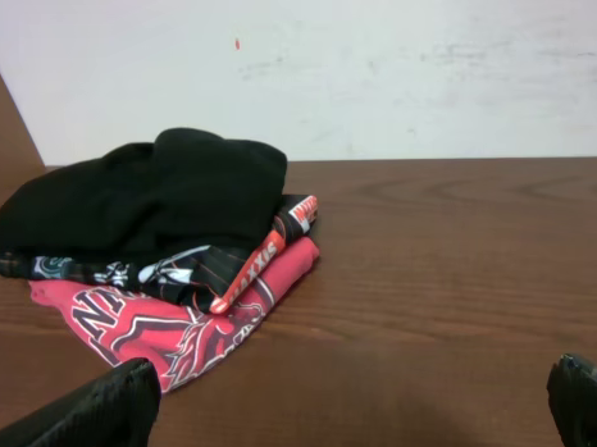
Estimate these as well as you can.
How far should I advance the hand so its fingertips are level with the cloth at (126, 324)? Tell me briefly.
Something like 17.3 cm.
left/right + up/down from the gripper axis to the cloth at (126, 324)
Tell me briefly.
Move 16.9 cm to the left and 12.4 cm down.
